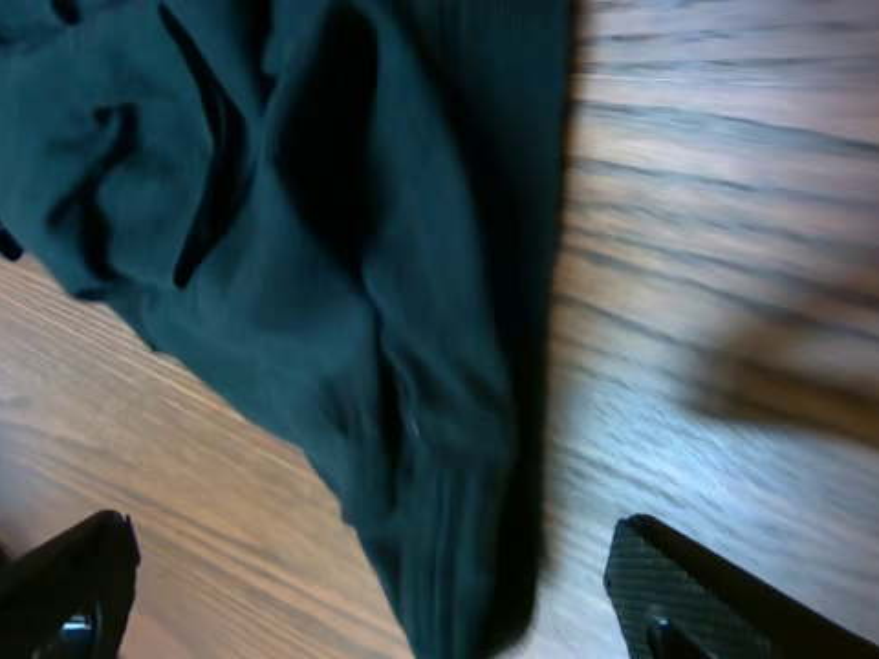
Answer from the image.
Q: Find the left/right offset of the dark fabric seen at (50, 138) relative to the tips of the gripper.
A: Left 0.071 m
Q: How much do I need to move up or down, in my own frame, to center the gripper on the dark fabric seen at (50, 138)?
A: Up 0.055 m
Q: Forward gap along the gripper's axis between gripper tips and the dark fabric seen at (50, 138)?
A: 0.063 m
